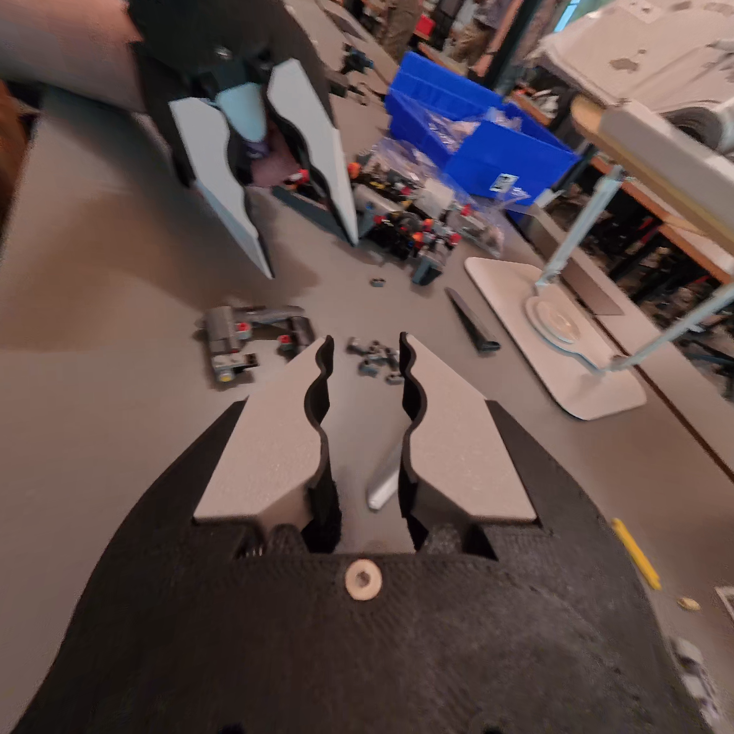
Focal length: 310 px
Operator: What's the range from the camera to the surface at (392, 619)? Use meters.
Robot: 0.045 m.
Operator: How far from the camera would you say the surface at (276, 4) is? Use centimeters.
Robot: 17.0 cm.
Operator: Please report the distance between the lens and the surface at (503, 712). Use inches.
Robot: 1.5 in.
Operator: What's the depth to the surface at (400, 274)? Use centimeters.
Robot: 31.5 cm.
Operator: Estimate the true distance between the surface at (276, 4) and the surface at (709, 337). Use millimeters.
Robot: 4664 mm.
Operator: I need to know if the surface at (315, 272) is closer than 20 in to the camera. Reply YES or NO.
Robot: YES.
